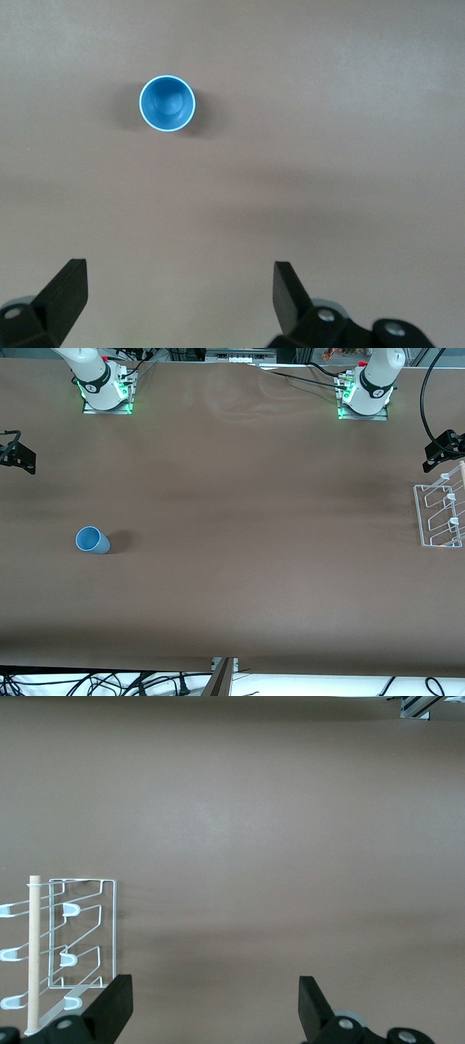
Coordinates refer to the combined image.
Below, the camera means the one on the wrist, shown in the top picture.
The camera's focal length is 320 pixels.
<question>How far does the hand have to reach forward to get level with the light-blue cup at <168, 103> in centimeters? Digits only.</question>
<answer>39.9</answer>
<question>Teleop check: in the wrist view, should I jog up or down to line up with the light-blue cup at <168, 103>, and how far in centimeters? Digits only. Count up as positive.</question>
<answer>9.8</answer>
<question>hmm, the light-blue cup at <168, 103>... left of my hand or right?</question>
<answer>left</answer>
